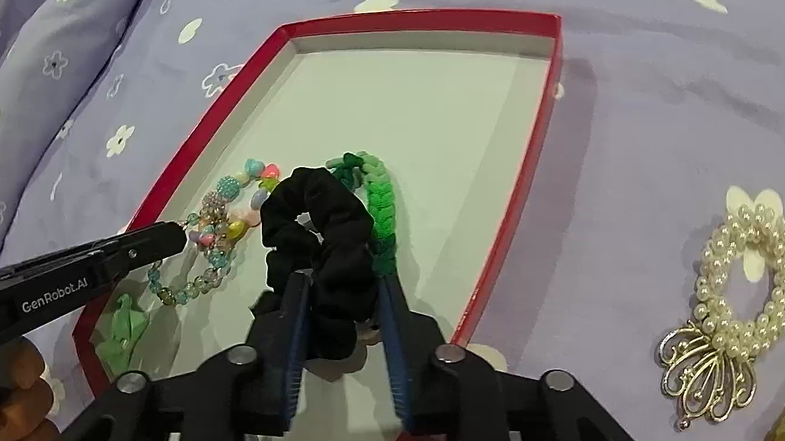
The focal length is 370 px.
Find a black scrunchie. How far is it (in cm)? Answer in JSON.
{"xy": [339, 260], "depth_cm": 12.7}
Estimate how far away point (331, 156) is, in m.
0.20
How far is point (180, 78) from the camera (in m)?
0.34
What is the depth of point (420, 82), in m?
0.20
